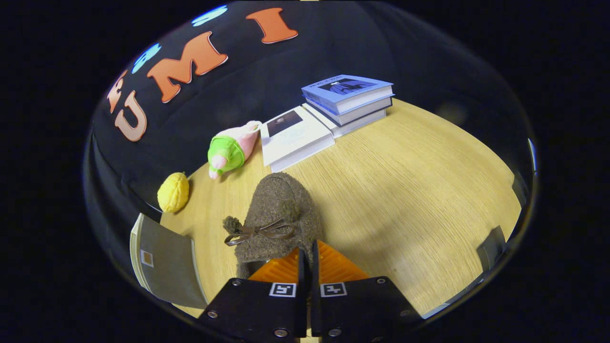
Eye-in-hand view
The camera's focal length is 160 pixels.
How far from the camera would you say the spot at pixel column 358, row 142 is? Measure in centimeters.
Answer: 30.7 centimeters
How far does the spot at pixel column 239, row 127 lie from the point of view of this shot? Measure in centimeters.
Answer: 35.5 centimeters
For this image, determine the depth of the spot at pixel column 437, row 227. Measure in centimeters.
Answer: 14.8 centimeters
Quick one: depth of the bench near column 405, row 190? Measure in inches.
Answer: 8.1 inches
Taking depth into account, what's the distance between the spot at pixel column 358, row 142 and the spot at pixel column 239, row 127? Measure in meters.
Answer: 0.290 meters
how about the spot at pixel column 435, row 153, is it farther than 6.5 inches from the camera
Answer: Yes
